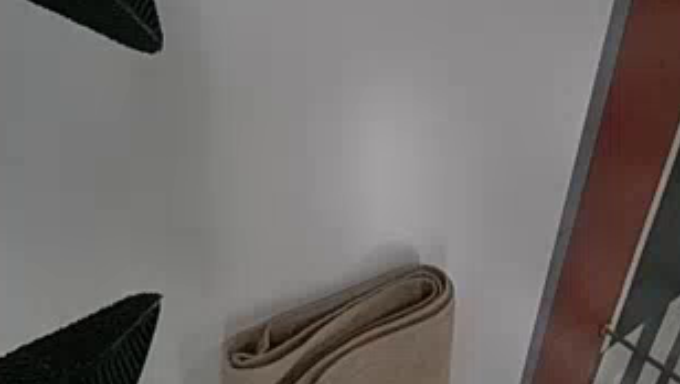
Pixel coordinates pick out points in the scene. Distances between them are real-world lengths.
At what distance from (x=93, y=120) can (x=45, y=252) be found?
0.078 meters

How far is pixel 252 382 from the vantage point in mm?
344

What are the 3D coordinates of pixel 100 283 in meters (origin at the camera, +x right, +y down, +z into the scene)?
(-0.140, 0.054, 0.285)

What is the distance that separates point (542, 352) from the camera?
2.710 meters

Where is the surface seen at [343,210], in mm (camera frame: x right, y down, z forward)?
(3, 14, 363)

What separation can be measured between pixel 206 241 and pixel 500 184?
285mm

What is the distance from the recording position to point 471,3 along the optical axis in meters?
0.344

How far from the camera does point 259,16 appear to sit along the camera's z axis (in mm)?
266

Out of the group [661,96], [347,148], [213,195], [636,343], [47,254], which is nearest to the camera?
[47,254]

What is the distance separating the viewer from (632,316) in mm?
3350

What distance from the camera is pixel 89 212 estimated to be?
264mm

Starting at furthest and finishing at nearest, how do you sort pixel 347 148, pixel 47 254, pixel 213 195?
pixel 347 148 → pixel 213 195 → pixel 47 254

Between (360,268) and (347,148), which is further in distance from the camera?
(360,268)

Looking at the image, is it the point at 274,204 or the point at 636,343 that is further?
the point at 636,343

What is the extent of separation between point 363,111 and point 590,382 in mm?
3826

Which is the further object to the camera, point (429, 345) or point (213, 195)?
point (429, 345)

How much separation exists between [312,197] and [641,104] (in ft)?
7.898

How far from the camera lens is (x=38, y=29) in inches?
8.48

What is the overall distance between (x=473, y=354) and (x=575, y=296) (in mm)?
2421

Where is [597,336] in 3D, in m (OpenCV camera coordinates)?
(1.690, 0.949, 3.121)

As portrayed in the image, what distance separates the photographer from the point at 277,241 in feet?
1.123

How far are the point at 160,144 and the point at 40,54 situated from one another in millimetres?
72

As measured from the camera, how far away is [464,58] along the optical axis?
0.364 m
